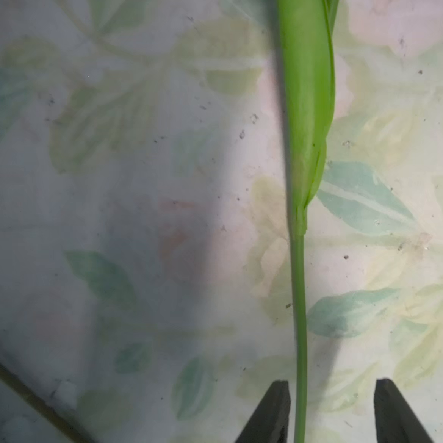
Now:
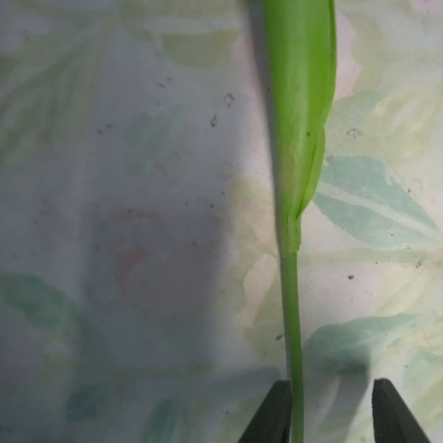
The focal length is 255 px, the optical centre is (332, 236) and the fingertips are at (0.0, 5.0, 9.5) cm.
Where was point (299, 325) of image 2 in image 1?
[305, 296]
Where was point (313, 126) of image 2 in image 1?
[317, 138]
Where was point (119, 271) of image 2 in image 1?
[163, 250]
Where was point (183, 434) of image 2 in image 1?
[208, 387]
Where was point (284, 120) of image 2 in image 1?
[296, 134]
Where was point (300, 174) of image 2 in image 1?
[307, 175]
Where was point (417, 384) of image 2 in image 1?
[400, 347]
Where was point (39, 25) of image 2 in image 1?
[117, 64]
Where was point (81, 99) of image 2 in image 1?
[143, 117]
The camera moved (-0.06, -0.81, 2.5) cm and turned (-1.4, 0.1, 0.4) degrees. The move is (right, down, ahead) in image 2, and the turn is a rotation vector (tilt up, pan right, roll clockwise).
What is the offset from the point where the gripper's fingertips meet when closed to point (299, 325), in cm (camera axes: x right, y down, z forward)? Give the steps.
In image 1: (305, 296)
Lens distortion: small
With the camera's turn undone = (305, 296) rotated by (1.4, -0.1, -0.4) degrees = (305, 290)
Shift in y = 290 - 325 = -35 px
Pixels from centre = 290 - 236 = 54 px
Depth = (focal length · move down - pixels from centre · move ahead) / shift = (255 · (-0.81) - 54 · 2.5) / (-35) = (-206.55 - 135) / (-35) = -341.55 / (-35) = 9.8 cm
Right of the camera ≈ -1.2 cm
Down from the camera ≈ 3.2 cm
Offset = (right, down, depth) - fingertips = (-1.2, 3.2, 9.8) - (0.0, 5.0, 9.5) = (-1.2, -1.8, 0.3) cm
Would closing now pinch that exact spot? maybe
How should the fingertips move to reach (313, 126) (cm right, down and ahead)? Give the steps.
In image 1: (317, 138)
Lens distortion: small
With the camera's turn undone = (317, 138) rotated by (1.4, -0.1, -0.4) degrees = (316, 131)
Shift in y = 131 - 126 = 5 px, too small to triangulate
Depth by eye ≈ 7.9 cm
Right of the camera ≈ -0.6 cm
Down from the camera ≈ -3.2 cm
Offset = (right, down, depth) - fingertips = (-0.6, -3.2, 7.9) - (0.0, 5.0, 9.5) = (-0.6, -8.2, -1.6) cm
Would closing now pinch that exact spot? no
